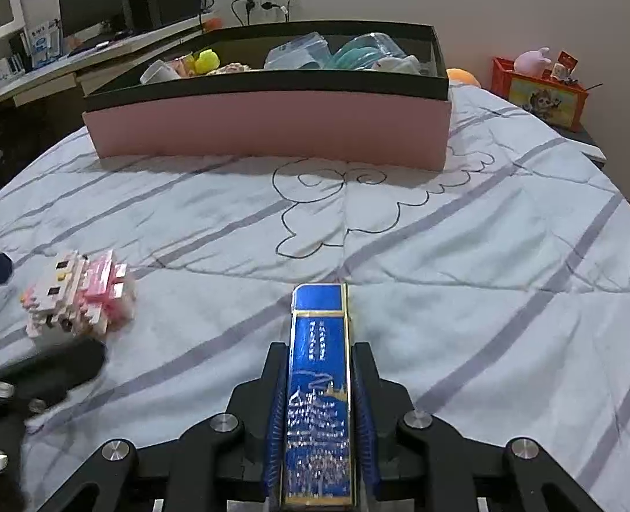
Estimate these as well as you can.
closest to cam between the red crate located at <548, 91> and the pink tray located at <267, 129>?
The pink tray.
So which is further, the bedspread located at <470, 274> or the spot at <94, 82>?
The spot at <94, 82>.
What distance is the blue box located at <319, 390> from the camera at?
3.7 inches.
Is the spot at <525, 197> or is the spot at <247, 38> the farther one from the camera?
The spot at <247, 38>.
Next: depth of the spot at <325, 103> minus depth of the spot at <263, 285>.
1.8 inches.
